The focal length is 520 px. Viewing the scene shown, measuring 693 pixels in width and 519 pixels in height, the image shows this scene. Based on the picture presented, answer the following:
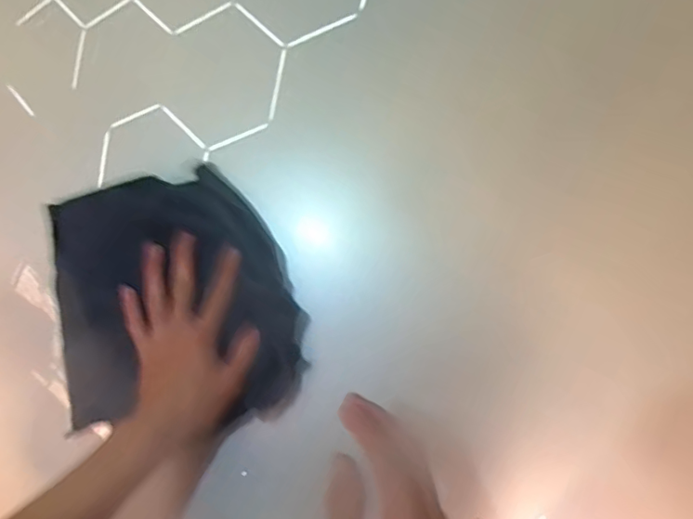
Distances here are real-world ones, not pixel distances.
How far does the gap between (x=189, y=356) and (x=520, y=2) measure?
143.1cm

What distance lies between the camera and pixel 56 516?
0.391 metres

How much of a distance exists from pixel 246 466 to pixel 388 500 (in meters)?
1.276

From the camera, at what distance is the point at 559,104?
1453 millimetres

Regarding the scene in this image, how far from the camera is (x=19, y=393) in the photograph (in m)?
1.565

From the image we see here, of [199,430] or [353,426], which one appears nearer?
[353,426]

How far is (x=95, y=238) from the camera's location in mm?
514

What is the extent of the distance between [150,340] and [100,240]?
0.118 m

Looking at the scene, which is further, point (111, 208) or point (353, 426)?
point (111, 208)

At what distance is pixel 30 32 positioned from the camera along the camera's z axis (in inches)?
54.57

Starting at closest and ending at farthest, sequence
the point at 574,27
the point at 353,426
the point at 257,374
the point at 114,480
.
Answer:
the point at 353,426
the point at 114,480
the point at 257,374
the point at 574,27

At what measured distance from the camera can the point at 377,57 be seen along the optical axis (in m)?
1.564

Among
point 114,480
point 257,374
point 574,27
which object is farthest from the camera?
point 574,27

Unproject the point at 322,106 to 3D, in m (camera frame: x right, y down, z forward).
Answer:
(-0.073, -0.480, 1.625)

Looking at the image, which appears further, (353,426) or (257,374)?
(257,374)

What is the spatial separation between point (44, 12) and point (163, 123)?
1.366 ft

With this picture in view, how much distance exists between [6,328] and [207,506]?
0.771 metres

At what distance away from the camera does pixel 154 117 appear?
61.17 inches

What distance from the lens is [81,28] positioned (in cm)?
145.7

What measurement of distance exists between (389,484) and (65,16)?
160.2 centimetres

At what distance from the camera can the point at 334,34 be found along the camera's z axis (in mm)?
1604

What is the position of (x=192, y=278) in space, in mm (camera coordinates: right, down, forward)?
(-139, 16, 476)

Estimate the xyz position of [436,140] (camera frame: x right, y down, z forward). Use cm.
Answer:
(27.3, -36.1, 157.2)
